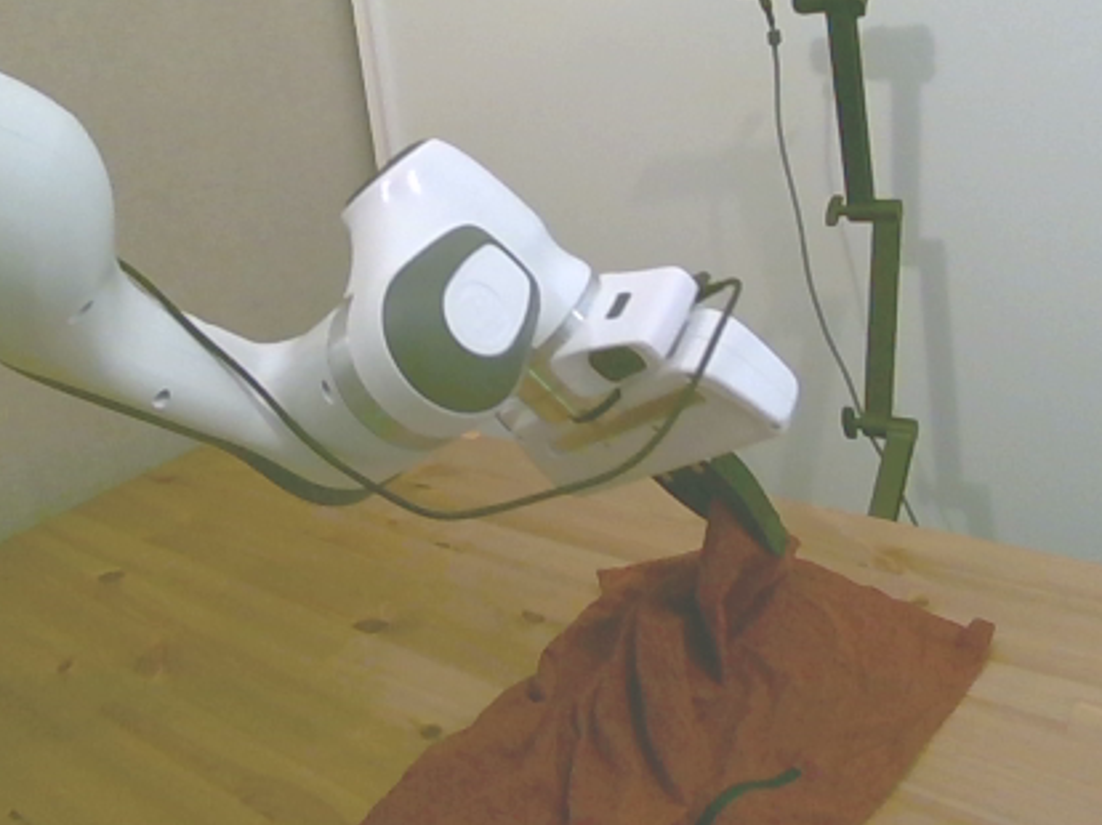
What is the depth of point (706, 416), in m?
0.590
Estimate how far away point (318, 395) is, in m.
0.547
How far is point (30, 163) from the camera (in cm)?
40.8
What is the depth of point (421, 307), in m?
0.506
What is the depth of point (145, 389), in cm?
53.0
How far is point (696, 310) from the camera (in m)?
0.577
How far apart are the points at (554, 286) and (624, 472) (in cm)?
15.0
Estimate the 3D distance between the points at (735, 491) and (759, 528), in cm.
3.3
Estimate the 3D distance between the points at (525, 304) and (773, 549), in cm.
25.7
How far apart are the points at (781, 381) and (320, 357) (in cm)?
25.1
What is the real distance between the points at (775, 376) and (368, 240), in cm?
23.4
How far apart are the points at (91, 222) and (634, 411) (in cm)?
33.4
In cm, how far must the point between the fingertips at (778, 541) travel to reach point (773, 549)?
1.3
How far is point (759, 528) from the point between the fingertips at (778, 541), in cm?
2.9
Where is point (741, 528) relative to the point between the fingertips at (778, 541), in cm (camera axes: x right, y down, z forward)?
-2.7, -1.1, -1.0
